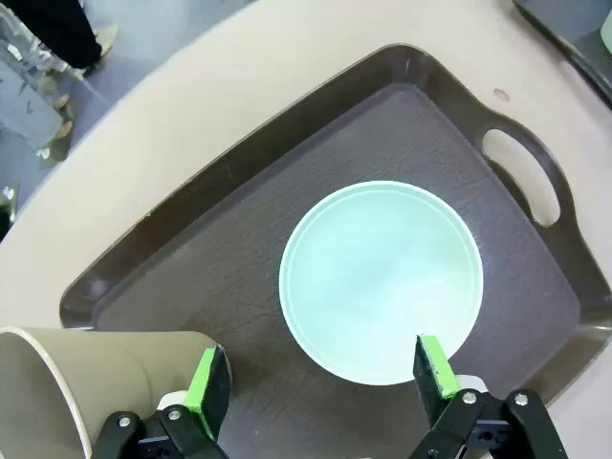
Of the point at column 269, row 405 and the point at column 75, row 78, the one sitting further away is the point at column 75, row 78.
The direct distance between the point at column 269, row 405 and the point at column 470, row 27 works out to 37.4 centimetres.
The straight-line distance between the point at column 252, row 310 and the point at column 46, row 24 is 180.3 centimetres.
